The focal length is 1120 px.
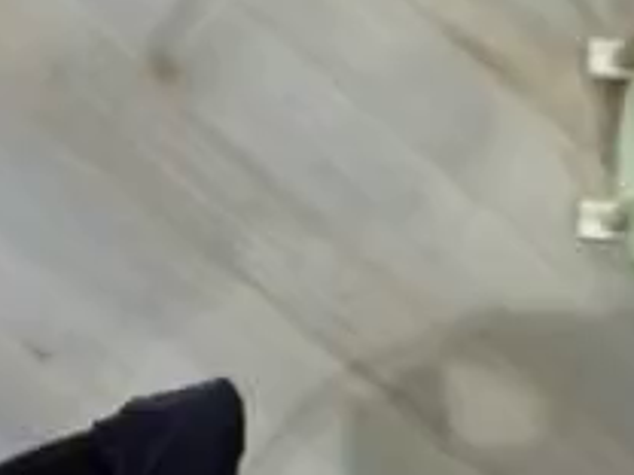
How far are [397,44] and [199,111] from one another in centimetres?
8.8

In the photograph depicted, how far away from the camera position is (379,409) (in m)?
0.474

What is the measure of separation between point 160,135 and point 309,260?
3.18 inches

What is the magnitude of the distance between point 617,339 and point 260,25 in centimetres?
20.2

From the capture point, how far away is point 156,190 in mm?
487

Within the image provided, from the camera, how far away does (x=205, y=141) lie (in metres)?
0.486

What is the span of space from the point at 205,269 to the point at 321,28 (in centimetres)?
11.3

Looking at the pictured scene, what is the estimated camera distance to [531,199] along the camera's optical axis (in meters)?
0.473

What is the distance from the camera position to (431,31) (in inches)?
18.90

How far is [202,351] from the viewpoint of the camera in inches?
18.97

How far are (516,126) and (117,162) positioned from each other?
6.63 inches

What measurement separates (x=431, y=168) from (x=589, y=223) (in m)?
0.072

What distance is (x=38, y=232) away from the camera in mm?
490

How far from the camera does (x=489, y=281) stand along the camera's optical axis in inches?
18.61

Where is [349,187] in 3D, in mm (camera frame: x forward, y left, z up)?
(480, -15, 21)

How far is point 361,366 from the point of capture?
18.72 inches

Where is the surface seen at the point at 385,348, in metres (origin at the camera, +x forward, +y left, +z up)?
(0.475, -0.030, -0.047)

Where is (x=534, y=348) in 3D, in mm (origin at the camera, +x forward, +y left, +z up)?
(469, -93, -48)
